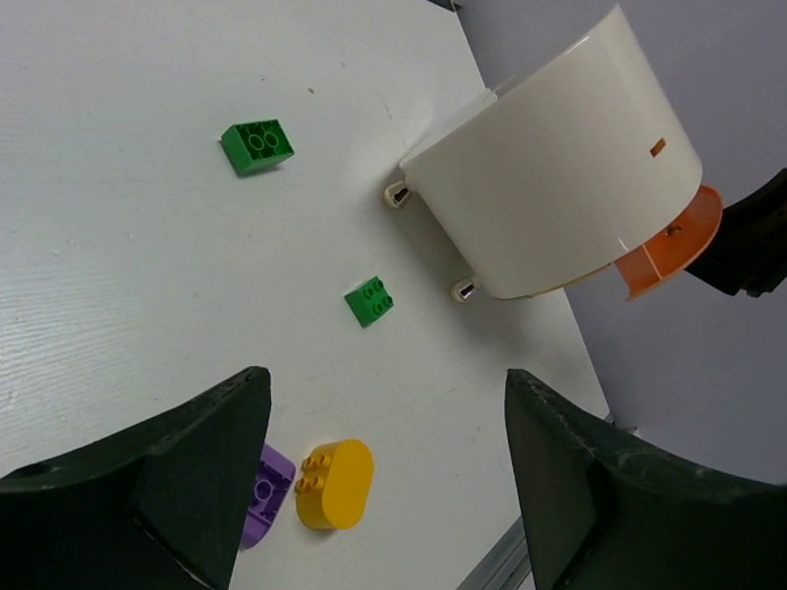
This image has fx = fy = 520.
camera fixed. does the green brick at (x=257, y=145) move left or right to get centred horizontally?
right
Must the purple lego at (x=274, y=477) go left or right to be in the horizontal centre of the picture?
right
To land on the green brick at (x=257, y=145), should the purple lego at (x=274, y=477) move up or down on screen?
up
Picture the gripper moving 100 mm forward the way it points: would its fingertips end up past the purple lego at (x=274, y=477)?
yes
